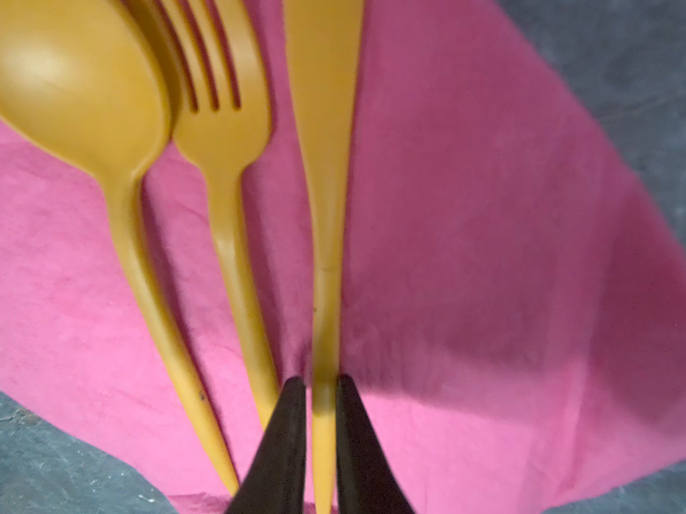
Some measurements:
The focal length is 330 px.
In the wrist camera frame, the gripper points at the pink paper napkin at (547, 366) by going up.
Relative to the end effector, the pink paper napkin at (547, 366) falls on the right.
